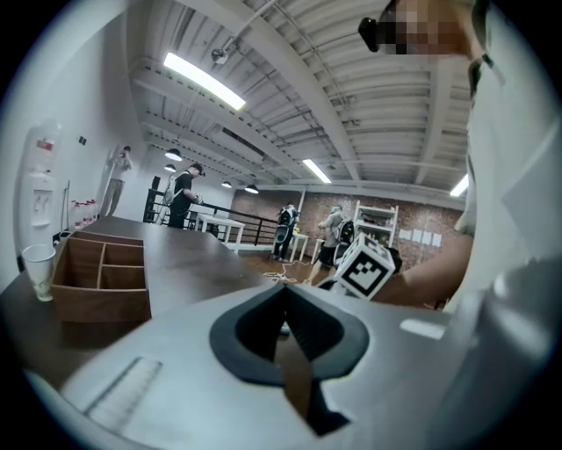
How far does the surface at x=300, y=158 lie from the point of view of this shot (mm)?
3126 millimeters
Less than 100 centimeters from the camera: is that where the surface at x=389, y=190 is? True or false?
false
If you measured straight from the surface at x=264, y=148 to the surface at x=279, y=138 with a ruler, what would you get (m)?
0.378 meters
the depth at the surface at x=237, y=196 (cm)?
523.8 centimeters
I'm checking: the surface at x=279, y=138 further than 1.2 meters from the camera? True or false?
true
